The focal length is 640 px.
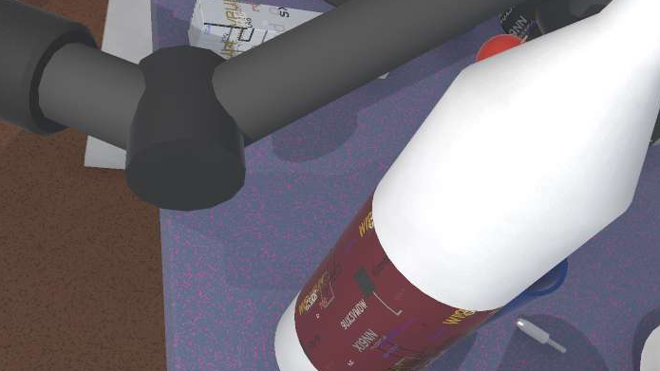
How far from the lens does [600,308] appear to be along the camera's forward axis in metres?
0.568

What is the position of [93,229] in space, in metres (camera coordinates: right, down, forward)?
(-0.462, 0.085, 1.236)

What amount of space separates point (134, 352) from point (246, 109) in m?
0.942

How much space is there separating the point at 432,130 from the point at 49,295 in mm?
1033

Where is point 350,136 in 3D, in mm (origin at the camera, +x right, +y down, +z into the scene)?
(19, -45, 579)

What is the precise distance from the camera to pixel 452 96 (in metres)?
0.267

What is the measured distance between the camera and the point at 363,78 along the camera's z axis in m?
0.326

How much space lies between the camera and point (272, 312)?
1.451ft

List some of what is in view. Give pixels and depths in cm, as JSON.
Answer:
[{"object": "plug", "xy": [537, 333], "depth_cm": 51.3}, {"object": "bottle", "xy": [493, 192], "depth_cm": 25.1}]

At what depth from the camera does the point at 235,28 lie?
21.40 inches

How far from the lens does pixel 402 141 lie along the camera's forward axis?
60.1 centimetres

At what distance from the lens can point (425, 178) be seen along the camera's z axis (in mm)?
276

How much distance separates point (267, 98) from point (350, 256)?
0.307 ft

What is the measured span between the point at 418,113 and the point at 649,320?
0.276 meters

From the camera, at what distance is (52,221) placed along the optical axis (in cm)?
121.2
